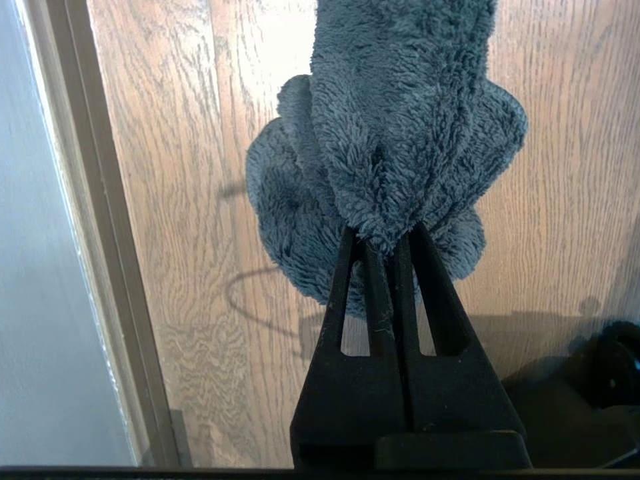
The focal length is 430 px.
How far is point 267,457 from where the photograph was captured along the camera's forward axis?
2.270ft

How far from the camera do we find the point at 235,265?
56.0 centimetres

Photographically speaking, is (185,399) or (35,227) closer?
(35,227)

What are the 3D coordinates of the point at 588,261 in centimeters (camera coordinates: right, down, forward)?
(33.5, 2.6, 52.1)

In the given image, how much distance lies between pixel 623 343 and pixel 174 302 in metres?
0.565

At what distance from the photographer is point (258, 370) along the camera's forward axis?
624mm

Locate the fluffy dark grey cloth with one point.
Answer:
(387, 133)

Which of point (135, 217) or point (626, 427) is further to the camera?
point (135, 217)

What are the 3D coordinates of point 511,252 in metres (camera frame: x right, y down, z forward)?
(0.237, 0.015, 0.525)

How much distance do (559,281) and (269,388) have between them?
42.4 centimetres

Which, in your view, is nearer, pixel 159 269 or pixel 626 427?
pixel 626 427

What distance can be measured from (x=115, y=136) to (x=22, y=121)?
111 millimetres

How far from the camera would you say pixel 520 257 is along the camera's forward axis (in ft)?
1.727

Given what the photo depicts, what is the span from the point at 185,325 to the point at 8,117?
1.050 ft

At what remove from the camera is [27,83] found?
15.76 inches

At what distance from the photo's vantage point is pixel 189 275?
22.44 inches

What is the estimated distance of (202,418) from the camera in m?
0.672

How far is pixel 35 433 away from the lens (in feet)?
1.440
